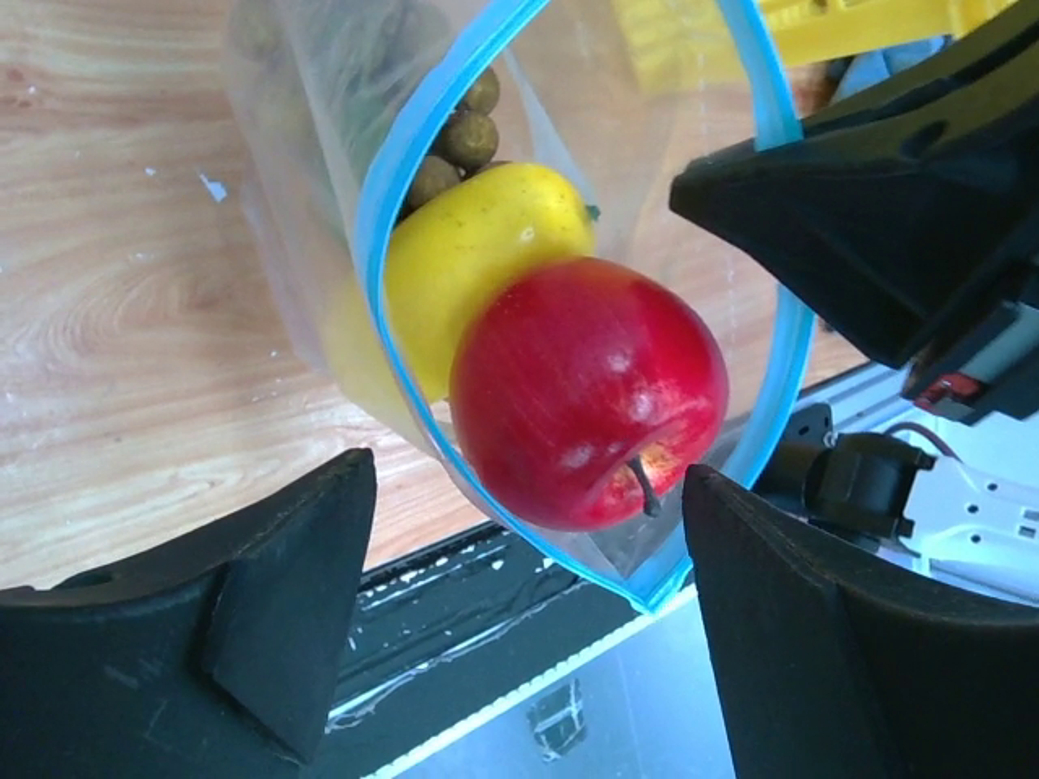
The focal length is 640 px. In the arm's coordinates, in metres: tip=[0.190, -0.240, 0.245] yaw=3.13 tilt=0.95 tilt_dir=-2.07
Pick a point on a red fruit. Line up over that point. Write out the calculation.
Red fruit: at (586, 372)
Going straight down, the gripper lands at: (490, 462)
Offset right in the image ~ 0.017 m
Offset up in the image ~ 0.024 m
Image right, in the arm's axes = (cos(yaw), sin(yaw)) = (cos(3.13), sin(3.13)) = (-1.000, 0.012)
Image up, in the arm's axes = (-sin(yaw), cos(yaw)) = (-0.012, -1.000)
Move = offset right * image right + offset up * image up = 0.017 * (-1.000, 0.012) + 0.024 * (-0.012, -1.000) = (-0.017, -0.024) m
New position = tip + move = (0.190, -0.240) + (-0.017, -0.024) = (0.173, -0.264) m
Distance to move = sqrt((-0.017)**2 + (-0.024)**2) = 0.029 m
Lined up to begin with (within 0.02 m)? 0.029 >= 0.02, so no
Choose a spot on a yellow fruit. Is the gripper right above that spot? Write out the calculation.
Yellow fruit: at (517, 218)
Going straight down, the gripper lands at: (490, 462)
Offset right in the image ~ 0.023 m
Offset up in the image ~ 0.069 m
Image right, in the arm's axes = (cos(yaw), sin(yaw)) = (cos(3.13), sin(3.13)) = (-1.000, 0.012)
Image up, in the arm's axes = (-sin(yaw), cos(yaw)) = (-0.012, -1.000)
Move = offset right * image right + offset up * image up = 0.023 * (-1.000, 0.012) + 0.069 * (-0.012, -1.000) = (-0.024, -0.069) m
New position = tip + move = (0.190, -0.240) + (-0.024, -0.069) = (0.166, -0.309) m
Distance to move = sqrt((-0.024)**2 + (-0.069)**2) = 0.073 m
Lined up (within 0.02 m)? 0.073 >= 0.02, so no
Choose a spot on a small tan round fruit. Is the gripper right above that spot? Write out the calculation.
Small tan round fruit: at (466, 145)
Going straight down, the gripper lands at: (490, 462)
Offset right in the image ~ 0.022 m, after correcting for the viewing angle (in raw pixels, the point is left of the landing spot)
Offset up in the image ~ 0.099 m
Image right, in the arm's axes = (cos(yaw), sin(yaw)) = (cos(3.13), sin(3.13)) = (-1.000, 0.012)
Image up, in the arm's axes = (-sin(yaw), cos(yaw)) = (-0.012, -1.000)
Move = offset right * image right + offset up * image up = 0.022 * (-1.000, 0.012) + 0.099 * (-0.012, -1.000) = (-0.023, -0.099) m
New position = tip + move = (0.190, -0.240) + (-0.023, -0.099) = (0.167, -0.339) m
Distance to move = sqrt((-0.023)**2 + (-0.099)**2) = 0.102 m
Lined up (within 0.02 m)? 0.102 >= 0.02, so no
